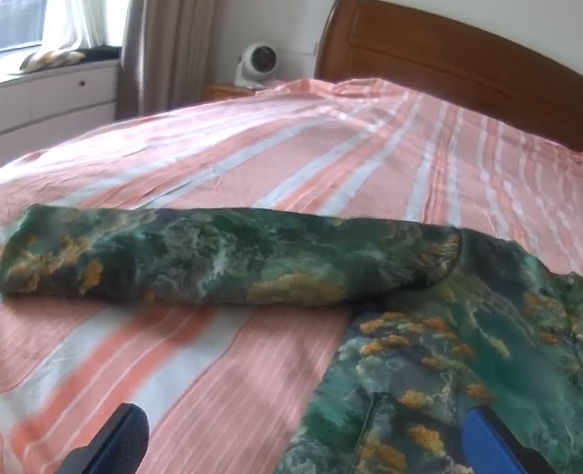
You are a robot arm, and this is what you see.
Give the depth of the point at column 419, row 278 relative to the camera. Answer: 38.0 cm
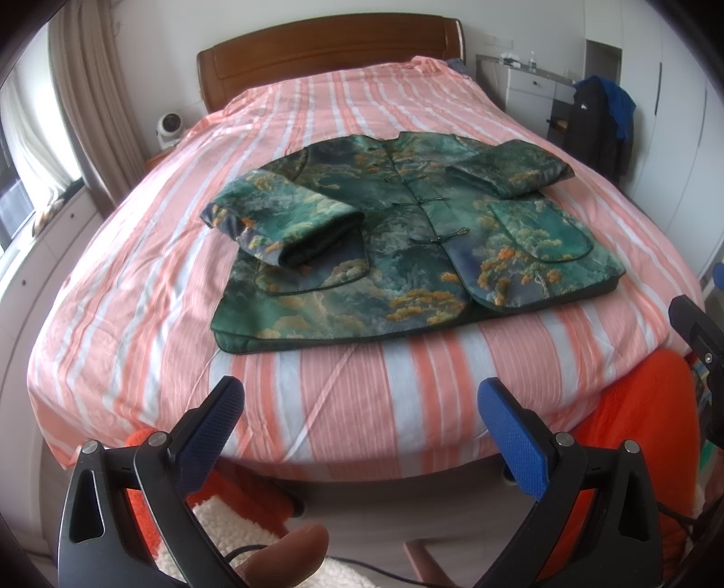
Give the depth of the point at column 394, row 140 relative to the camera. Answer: 66.6 cm
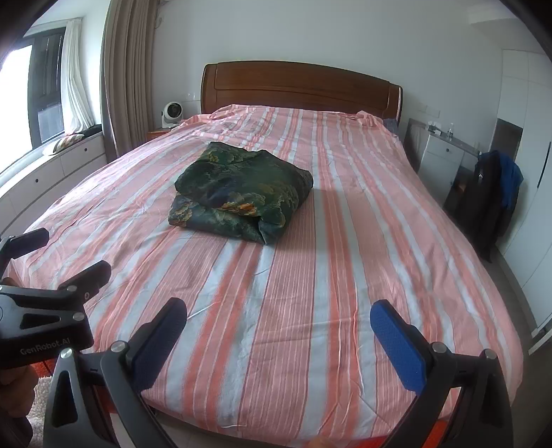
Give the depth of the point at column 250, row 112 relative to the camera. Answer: 167.2 cm
